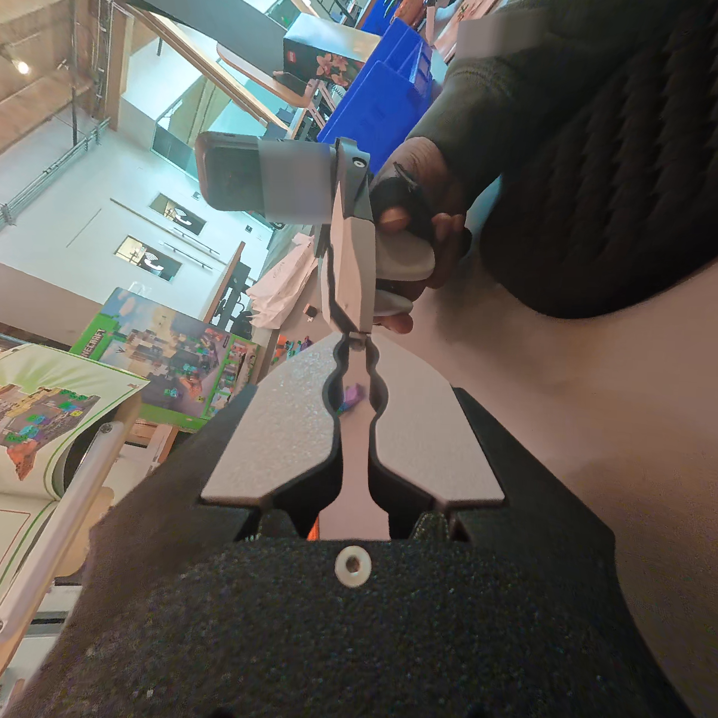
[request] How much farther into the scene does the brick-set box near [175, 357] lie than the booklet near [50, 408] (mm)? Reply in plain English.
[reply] Close to 198 mm.
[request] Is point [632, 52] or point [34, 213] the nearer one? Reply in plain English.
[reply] Point [632, 52] is closest.
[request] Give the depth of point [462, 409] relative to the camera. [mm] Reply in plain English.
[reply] I'd say 87 mm.
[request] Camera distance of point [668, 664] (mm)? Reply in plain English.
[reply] Estimated at 93 mm.
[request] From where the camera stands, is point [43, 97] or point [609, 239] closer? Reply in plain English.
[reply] The closer one is point [609, 239].
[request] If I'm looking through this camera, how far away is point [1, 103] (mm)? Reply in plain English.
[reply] I'd say 3465 mm.
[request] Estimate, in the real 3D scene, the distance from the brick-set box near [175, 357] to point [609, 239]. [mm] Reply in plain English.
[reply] It comes to 611 mm.
